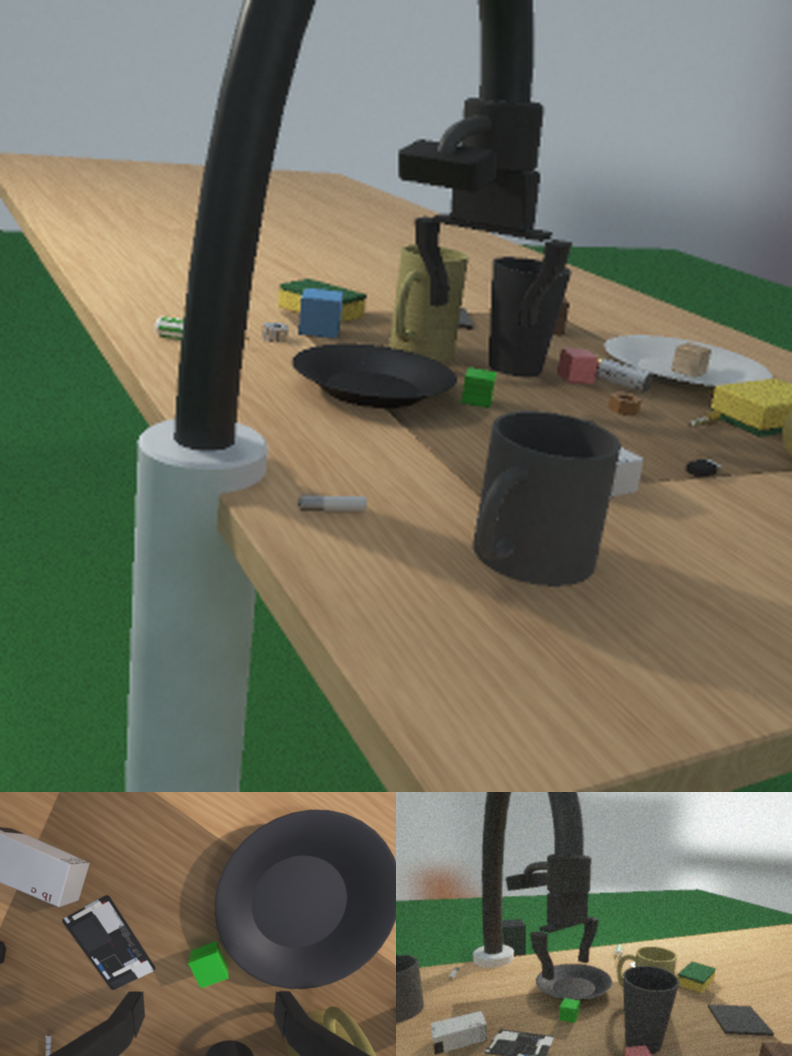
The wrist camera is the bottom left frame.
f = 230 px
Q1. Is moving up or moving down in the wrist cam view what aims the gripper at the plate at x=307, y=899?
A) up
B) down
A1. A

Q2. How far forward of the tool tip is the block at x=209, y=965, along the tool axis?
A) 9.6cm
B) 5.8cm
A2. B

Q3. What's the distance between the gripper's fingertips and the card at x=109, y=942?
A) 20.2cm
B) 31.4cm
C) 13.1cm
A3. C

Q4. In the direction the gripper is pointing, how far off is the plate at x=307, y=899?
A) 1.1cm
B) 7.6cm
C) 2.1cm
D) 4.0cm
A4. B

